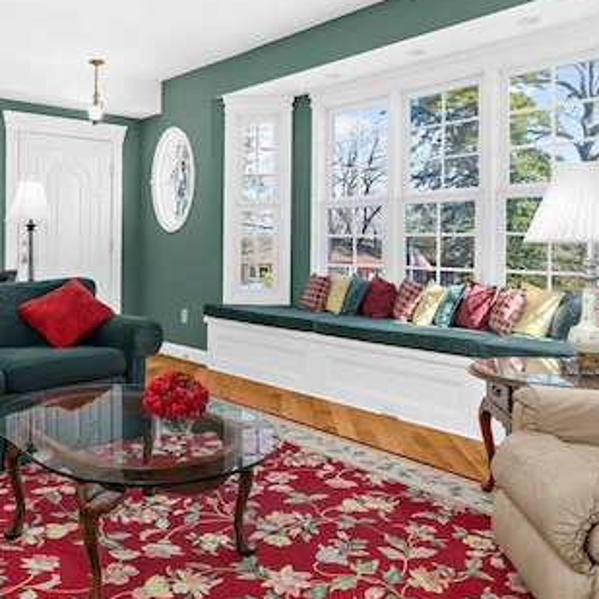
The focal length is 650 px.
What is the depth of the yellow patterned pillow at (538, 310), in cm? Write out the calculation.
Opposite edges: (544, 288), (532, 336)
True span ≈ 28.5 cm
Apparent span = √((544 - 532)² + (336 - 288)²) = 49 px
Distance = focal length · true span / apparent span = 650 · 28.5 / 49 = 378.1 cm
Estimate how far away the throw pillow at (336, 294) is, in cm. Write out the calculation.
Opposite edges: (341, 275), (334, 314)
True span ≈ 30.8 cm
Apparent span = √((341 - 334)² + (314 - 275)²) = 40 px
Distance = focal length · true span / apparent span = 650 · 30.8 / 40 = 500.5 cm
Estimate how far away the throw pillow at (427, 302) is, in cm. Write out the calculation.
Opposite edges: (437, 283), (417, 326)
True span ≈ 31.7 cm
Apparent span = √((437 - 417)² + (326 - 283)²) = 47 px
Distance = focal length · true span / apparent span = 650 · 31.7 / 47 = 438.4 cm
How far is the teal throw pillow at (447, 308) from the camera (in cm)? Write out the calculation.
Opposite edges: (457, 283), (441, 328)
True span ≈ 31.0 cm
Apparent span = √((457 - 441)² + (328 - 283)²) = 48 px
Distance = focal length · true span / apparent span = 650 · 31.0 / 48 = 419.8 cm
